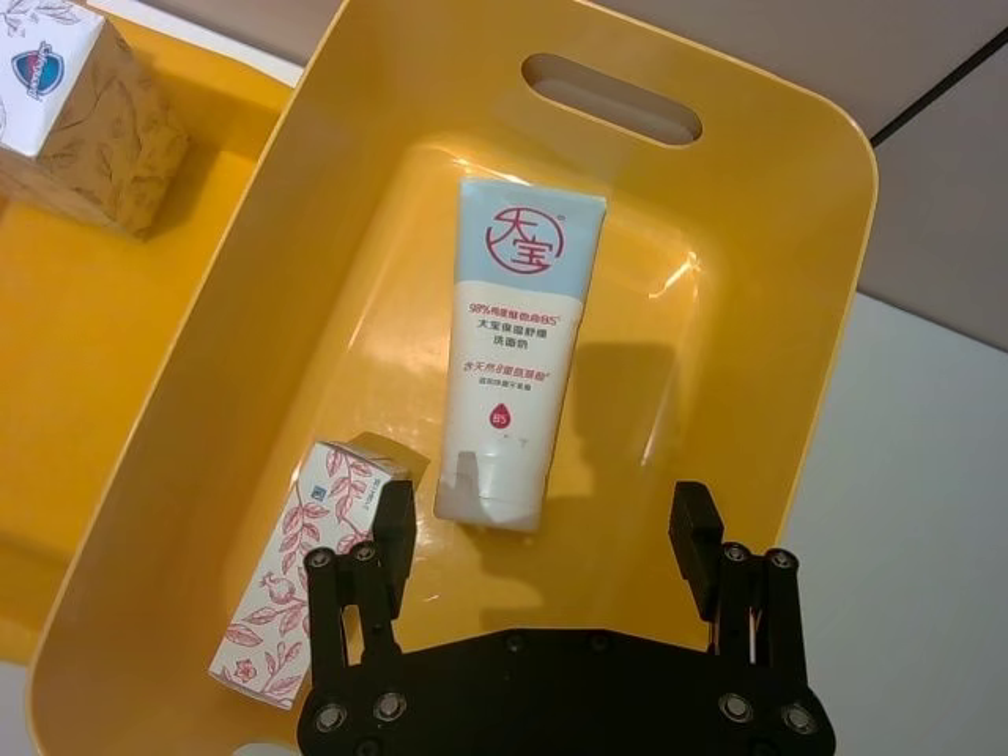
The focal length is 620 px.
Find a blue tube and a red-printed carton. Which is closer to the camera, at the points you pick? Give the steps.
Blue tube: pixel (512, 348), depth: about 25.4 cm
Red-printed carton: pixel (274, 607), depth: about 23.0 cm
Comparison: 23.0 < 25.4
Closer: red-printed carton
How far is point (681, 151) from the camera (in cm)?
27.3
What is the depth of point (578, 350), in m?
0.32
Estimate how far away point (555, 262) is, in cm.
24.6
